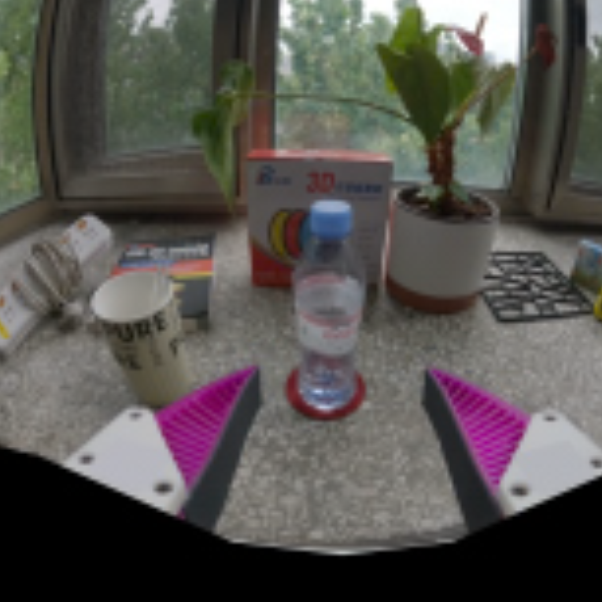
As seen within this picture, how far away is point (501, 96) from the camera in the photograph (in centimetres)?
38.6

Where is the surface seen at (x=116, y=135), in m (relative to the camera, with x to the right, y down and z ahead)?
(-0.490, -0.390, 0.711)

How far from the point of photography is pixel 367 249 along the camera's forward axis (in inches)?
20.44

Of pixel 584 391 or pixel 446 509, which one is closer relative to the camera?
pixel 446 509

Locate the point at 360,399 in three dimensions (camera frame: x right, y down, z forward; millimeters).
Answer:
(62, 111, 370)

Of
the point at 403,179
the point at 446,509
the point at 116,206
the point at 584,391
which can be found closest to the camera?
the point at 446,509

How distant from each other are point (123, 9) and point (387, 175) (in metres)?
0.77

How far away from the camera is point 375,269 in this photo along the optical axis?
1.768ft

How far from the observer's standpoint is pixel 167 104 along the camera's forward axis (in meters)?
0.67

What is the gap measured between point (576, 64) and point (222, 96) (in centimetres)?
81.1

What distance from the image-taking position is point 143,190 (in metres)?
0.73

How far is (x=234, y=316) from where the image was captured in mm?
501

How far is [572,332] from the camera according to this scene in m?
0.42

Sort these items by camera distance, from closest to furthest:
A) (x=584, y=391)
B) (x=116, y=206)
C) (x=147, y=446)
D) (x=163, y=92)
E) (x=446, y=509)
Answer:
(x=147, y=446), (x=446, y=509), (x=584, y=391), (x=163, y=92), (x=116, y=206)

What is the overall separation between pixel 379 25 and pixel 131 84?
610 mm

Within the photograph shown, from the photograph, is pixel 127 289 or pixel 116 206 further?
pixel 116 206

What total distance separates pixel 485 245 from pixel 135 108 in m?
0.81

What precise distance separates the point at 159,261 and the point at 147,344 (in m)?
0.32

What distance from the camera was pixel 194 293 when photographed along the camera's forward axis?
50.3 cm

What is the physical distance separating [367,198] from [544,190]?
584mm

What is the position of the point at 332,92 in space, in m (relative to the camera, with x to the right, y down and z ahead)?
(0.062, -0.472, 0.681)

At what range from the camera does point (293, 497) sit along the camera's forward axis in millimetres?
278
